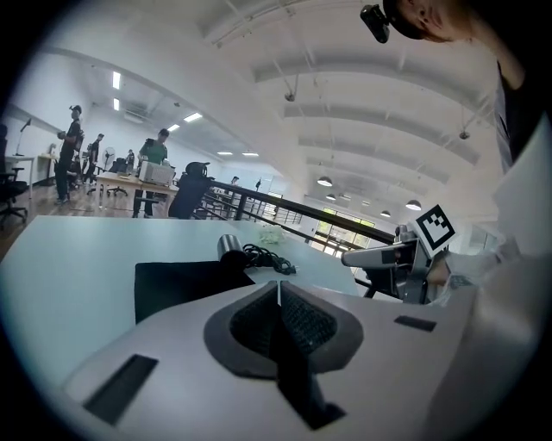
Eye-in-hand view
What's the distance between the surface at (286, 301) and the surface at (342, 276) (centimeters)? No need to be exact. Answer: 53 cm.
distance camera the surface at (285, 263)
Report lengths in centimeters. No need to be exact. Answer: 42 cm.
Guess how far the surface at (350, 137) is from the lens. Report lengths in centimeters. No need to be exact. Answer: 329 cm.
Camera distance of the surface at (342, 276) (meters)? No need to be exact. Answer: 0.51 m.
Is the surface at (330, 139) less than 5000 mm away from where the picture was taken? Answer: Yes.
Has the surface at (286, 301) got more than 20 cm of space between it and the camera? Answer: No.
